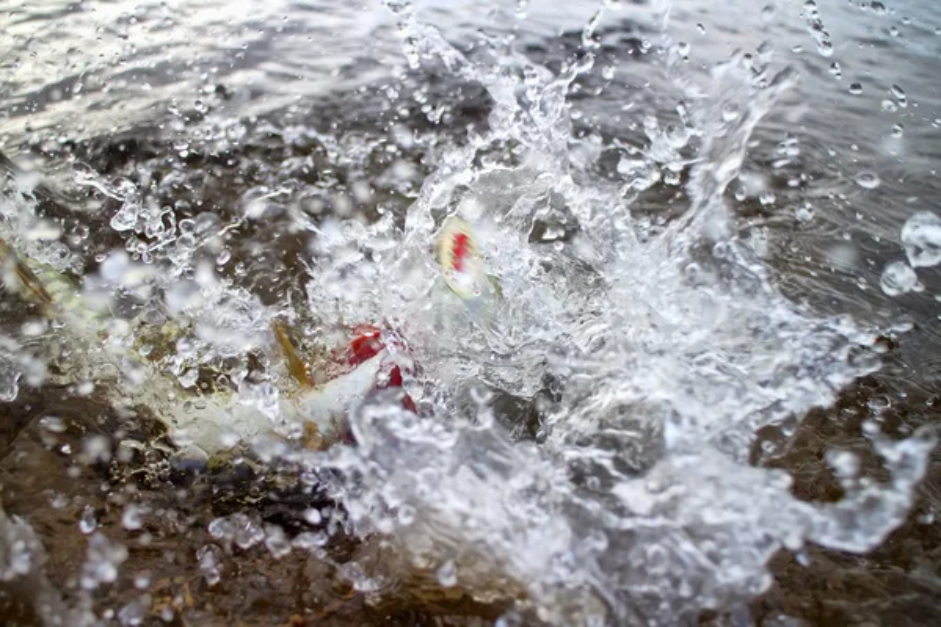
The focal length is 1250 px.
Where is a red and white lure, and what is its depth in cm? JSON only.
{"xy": [461, 259], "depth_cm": 99.3}
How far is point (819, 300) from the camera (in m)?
1.16
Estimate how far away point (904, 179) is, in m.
1.26
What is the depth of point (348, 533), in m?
0.94
